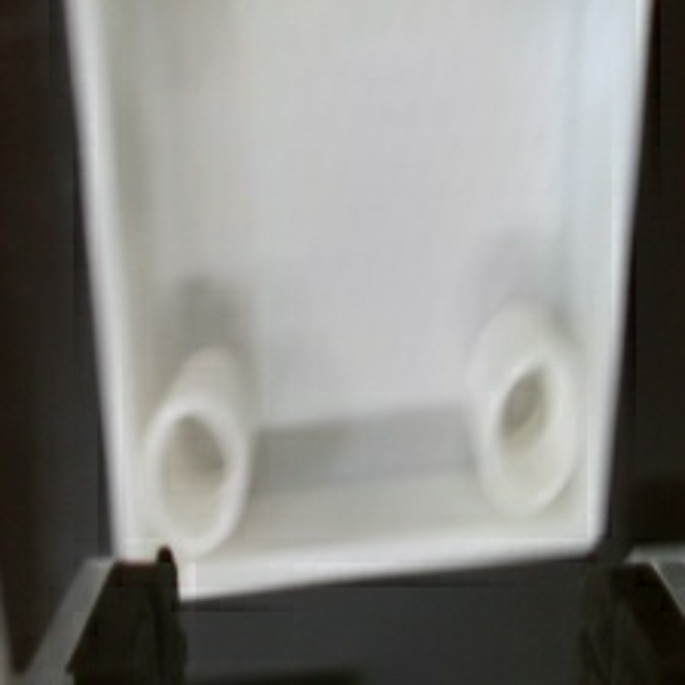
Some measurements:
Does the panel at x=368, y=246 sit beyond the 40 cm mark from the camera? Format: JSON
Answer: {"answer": false}
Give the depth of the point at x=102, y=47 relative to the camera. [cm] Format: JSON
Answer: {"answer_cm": 16.4}
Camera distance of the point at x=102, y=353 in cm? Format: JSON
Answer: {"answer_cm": 18.1}
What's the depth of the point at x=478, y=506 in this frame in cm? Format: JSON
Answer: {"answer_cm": 20.2}
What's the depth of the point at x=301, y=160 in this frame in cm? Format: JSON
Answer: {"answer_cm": 17.7}
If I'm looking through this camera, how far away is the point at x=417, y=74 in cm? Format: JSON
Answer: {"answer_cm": 17.5}
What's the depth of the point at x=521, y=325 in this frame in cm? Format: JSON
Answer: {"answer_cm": 19.0}
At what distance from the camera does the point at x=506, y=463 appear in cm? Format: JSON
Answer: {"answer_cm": 19.9}
